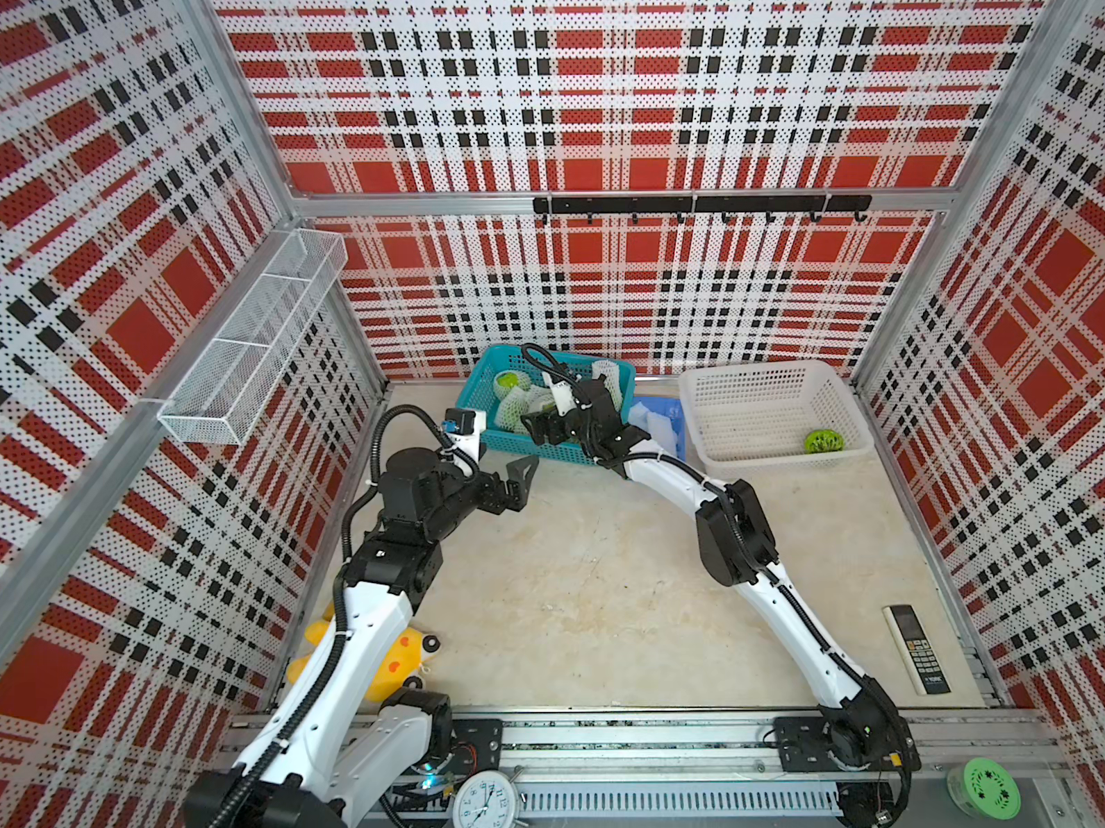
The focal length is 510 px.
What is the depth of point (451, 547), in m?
0.971
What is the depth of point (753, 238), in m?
1.000
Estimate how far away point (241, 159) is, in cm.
81.6
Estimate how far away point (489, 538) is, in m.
0.972
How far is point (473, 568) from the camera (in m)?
0.939
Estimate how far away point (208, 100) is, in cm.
74.9
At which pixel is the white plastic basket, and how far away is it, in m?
(759, 416), 1.150 m
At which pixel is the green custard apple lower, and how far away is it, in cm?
(817, 441), 103.1 cm
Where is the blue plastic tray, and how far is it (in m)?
(667, 406), 1.135 m
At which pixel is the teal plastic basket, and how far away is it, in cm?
(481, 365), 113.8 cm
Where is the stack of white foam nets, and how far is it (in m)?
(658, 426), 1.099 m
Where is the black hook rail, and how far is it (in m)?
(550, 205), 0.895 m
